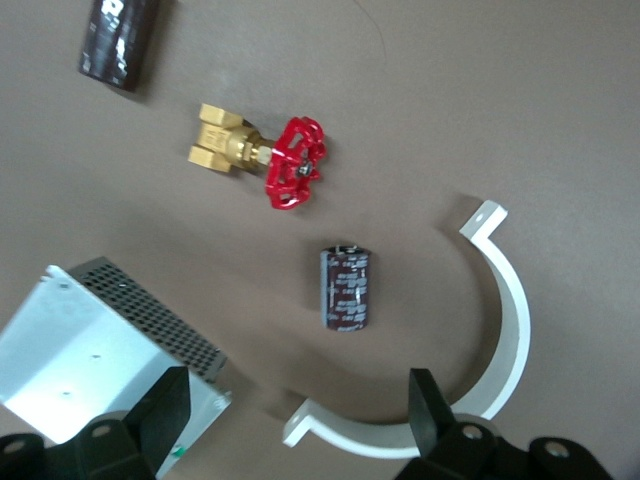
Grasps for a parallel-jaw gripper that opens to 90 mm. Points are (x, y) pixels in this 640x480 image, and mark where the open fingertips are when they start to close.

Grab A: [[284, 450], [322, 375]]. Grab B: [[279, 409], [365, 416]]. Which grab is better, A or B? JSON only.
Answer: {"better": "A", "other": "finger_hits_object"}

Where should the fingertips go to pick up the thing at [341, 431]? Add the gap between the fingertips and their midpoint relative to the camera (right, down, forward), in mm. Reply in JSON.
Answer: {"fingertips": [[344, 456], [352, 390]], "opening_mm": 52, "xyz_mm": [18, 124, 266]}

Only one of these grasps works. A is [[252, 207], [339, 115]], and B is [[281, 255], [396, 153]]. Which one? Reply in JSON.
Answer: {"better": "A", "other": "misses"}

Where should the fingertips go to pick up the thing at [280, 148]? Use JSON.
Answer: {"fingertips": [[260, 151], [334, 177]]}

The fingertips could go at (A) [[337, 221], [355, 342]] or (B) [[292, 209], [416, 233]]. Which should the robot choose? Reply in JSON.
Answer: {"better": "A", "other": "misses"}

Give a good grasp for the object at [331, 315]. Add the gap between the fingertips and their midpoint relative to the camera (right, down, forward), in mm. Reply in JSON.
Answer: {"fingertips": [[304, 283], [385, 284]], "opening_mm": 51, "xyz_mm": [14, 25, 246]}

